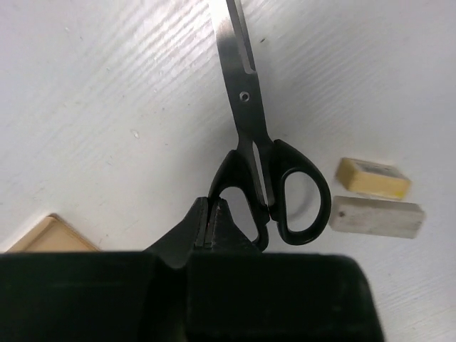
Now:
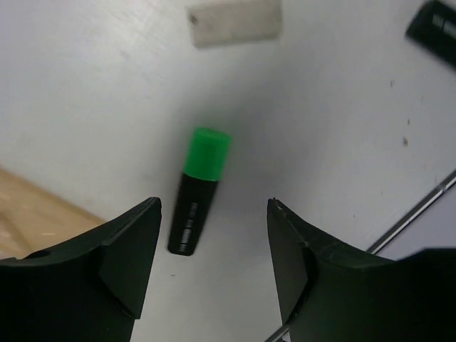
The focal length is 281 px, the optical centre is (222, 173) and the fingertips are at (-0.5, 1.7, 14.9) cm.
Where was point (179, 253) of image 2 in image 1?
out of view
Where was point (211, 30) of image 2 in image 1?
[353, 225]
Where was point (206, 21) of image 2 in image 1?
[352, 217]
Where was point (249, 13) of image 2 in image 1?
[392, 221]
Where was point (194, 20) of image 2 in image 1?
[342, 215]
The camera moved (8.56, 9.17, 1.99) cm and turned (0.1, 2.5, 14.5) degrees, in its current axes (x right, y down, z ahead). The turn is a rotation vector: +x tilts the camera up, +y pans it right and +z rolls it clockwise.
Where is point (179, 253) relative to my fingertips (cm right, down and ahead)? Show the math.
Same point in image 1: out of view, so can't triangulate
Depth ≈ 22.1 cm
Right of the camera = (x − centre x) × depth ÷ focal length = (179 − 222) × 22.1 ÷ 281 = -3.4 cm
Down from the camera = (y − centre y) × depth ÷ focal length = (253 − 173) × 22.1 ÷ 281 = 6.3 cm
Offset = (right, down, depth) − fingertips = (-3.4, 6.3, 22.1) − (-0.5, 1.7, 14.9) = (-2.9, 4.6, 7.2) cm
Between the fingers? no
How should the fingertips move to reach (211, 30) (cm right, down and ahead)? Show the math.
Same point in image 1: (353, 225)
Lens distortion: small
Corrected for the turn = (353, 225) rotated by (-0.1, -2.5, -14.5) degrees = (347, 192)
Shift in y = 192 − 30 = 162 px
Pixels from centre = 192 − 173 = 19 px
Depth = (focal length × move down − pixels from centre × move ahead) ÷ shift = (281 × 9.17 − 19 × 1.99) ÷ 162 = (2576.77 − 37.81) ÷ 162 = 2538.96 ÷ 162 = 15.7 cm
Right of the camera = (x − centre x) × depth ÷ focal length = (211 − 222) × 15.7 ÷ 281 = -0.6 cm
Down from the camera = (y − centre y) × depth ÷ focal length = (30 − 173) × 15.7 ÷ 281 = -8.0 cm
Offset = (right, down, depth) − fingertips = (-0.6, -8.0, 15.7) − (-0.5, 1.7, 14.9) = (-0.1, -9.7, 0.8) cm
Between the fingers? no
